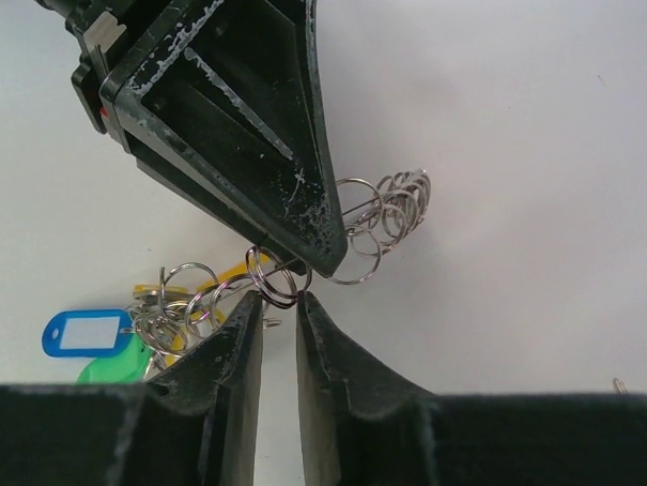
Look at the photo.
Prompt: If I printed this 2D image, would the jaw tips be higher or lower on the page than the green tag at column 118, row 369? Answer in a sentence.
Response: In the 2D image, the jaw tips appear higher than the green tag at column 118, row 369.

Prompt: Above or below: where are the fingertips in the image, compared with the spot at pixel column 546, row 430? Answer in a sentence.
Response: The fingertips appear above the spot at pixel column 546, row 430 in the image.

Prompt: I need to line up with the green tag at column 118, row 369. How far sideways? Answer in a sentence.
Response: Laterally, the green tag at column 118, row 369 lies away from the gripper tips by 76 millimeters left.

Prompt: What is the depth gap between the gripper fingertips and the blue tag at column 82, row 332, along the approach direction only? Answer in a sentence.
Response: The approach depth from the fingertips to the blue tag at column 82, row 332 is about 26 millimeters.

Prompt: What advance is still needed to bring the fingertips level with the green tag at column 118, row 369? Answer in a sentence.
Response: Along the gripper's pointing direction, the green tag at column 118, row 369 lies ahead of the fingertips by 11 millimeters.

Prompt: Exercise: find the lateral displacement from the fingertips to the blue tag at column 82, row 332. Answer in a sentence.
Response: Laterally, the blue tag at column 82, row 332 lies away from the gripper tips by 95 millimeters left.

